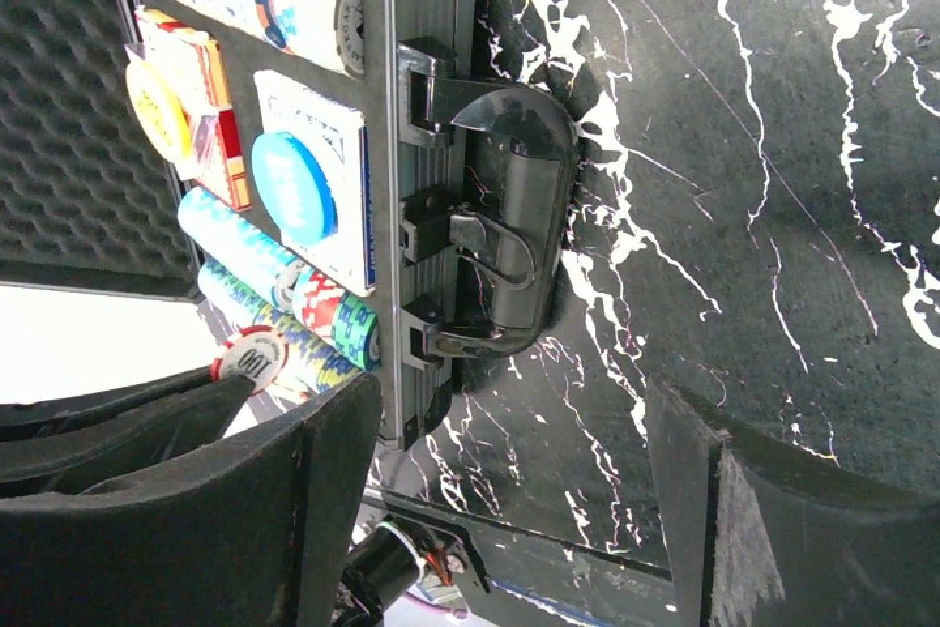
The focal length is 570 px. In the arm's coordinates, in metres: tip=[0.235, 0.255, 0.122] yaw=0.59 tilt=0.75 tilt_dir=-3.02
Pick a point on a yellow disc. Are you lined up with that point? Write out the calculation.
Yellow disc: pixel (158, 110)
Spot straight below the gripper: (693, 249)
Error right in the picture ≈ -0.261 m
Error up in the picture ≈ 0.033 m
Picture right, in the arm's axes = (cos(yaw), sin(yaw)) = (cos(0.59), sin(0.59)) = (0.831, 0.556)
Picture up, in the arm's axes = (-sin(yaw), cos(yaw)) = (-0.556, 0.831)
Move = error right × picture right + error up × picture up = -0.261 × (0.831, 0.556) + 0.033 × (-0.556, 0.831) = (-0.235, -0.118) m
Target = tip + move = (0.235, 0.255) + (-0.235, -0.118) = (0.000, 0.137) m
Distance to move = √((-0.235)² + (-0.118)²) = 0.263 m
Lined up (within 0.02 m)? 0.263 ≥ 0.02, so no
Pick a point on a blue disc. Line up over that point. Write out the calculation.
Blue disc: pixel (290, 176)
Spot straight below the gripper: (693, 249)
Error right in the picture ≈ -0.148 m
Error up in the picture ≈ 0.020 m
Picture right, in the arm's axes = (cos(yaw), sin(yaw)) = (cos(0.59), sin(0.59)) = (0.831, 0.556)
Picture up, in the arm's axes = (-sin(yaw), cos(yaw)) = (-0.556, 0.831)
Move = error right × picture right + error up × picture up = -0.148 × (0.831, 0.556) + 0.020 × (-0.556, 0.831) = (-0.134, -0.066) m
Target = tip + move = (0.235, 0.255) + (-0.134, -0.066) = (0.101, 0.189) m
Distance to move = √((-0.134)² + (-0.066)²) = 0.149 m
Lined up before the move (within 0.02 m)? 0.149 ≥ 0.02, so no
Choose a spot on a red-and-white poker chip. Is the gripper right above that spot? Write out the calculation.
Red-and-white poker chip: pixel (255, 349)
Spot straight below the gripper: (693, 249)
Error right in the picture ≈ -0.168 m
Error up in the picture ≈ -0.063 m
Picture right, in the arm's axes = (cos(yaw), sin(yaw)) = (cos(0.59), sin(0.59)) = (0.831, 0.556)
Picture up, in the arm's axes = (-sin(yaw), cos(yaw)) = (-0.556, 0.831)
Move = error right × picture right + error up × picture up = -0.168 × (0.831, 0.556) + (-0.063) × (-0.556, 0.831) = (-0.105, -0.146) m
Target = tip + move = (0.235, 0.255) + (-0.105, -0.146) = (0.130, 0.109) m
Distance to move = √((-0.105)² + (-0.146)²) = 0.180 m
Lined up (within 0.02 m)? 0.180 ≥ 0.02, so no
